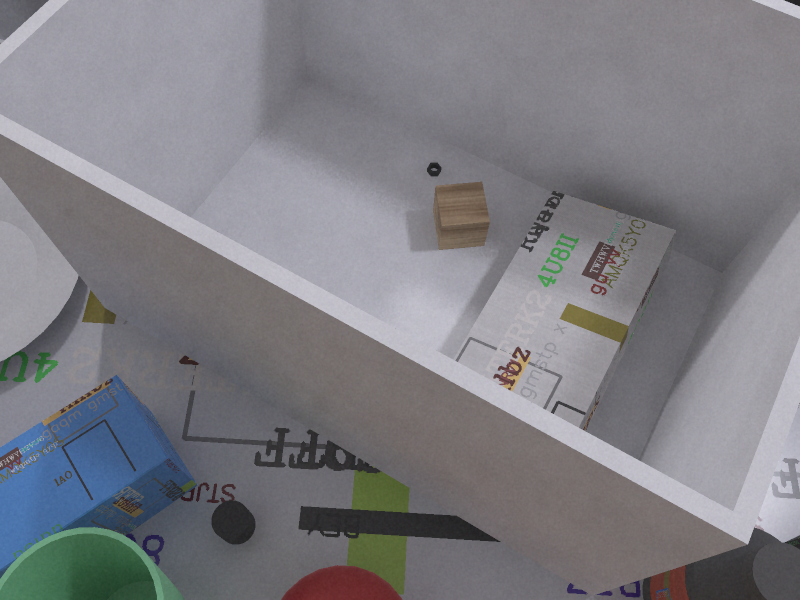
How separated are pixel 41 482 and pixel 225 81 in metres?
0.28

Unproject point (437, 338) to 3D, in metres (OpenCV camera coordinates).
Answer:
(0.026, 0.027, 0.527)

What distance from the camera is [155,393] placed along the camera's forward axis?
0.51 m

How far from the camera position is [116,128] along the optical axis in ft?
1.45

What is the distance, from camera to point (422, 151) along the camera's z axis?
0.60 meters

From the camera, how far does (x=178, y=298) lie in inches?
15.82

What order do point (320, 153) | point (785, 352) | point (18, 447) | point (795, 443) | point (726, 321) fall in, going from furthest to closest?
point (320, 153), point (795, 443), point (726, 321), point (18, 447), point (785, 352)

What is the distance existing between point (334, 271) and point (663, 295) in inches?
9.43

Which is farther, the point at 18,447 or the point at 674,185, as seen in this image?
the point at 674,185

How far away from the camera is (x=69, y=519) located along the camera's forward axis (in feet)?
1.32

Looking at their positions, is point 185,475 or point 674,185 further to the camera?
point 674,185

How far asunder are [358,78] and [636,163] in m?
0.23

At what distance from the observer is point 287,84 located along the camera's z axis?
1.979 ft

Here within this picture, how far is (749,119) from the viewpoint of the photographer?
43.1 cm

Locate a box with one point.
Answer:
[568, 306]

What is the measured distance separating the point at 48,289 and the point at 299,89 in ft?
0.83

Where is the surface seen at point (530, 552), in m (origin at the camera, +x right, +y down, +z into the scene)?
(0.078, 0.152, 0.451)

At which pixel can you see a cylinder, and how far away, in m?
[233, 522], 0.450 m

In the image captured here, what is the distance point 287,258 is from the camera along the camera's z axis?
1.814 feet
